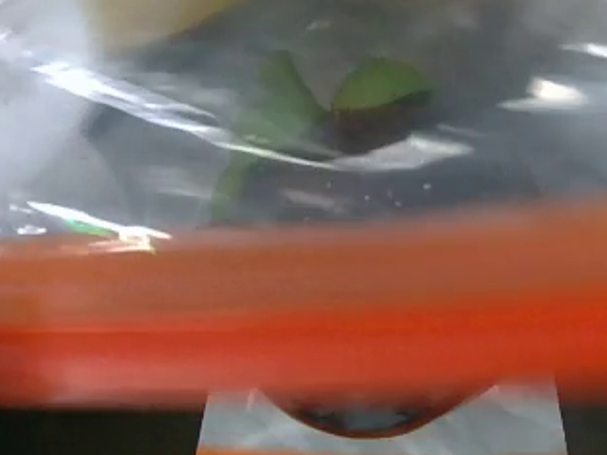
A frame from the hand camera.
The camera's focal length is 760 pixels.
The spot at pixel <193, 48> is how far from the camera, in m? 0.199 meters
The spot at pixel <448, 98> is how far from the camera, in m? 0.170 meters
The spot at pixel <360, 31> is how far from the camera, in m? 0.177 meters
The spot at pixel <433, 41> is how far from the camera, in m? 0.167 meters
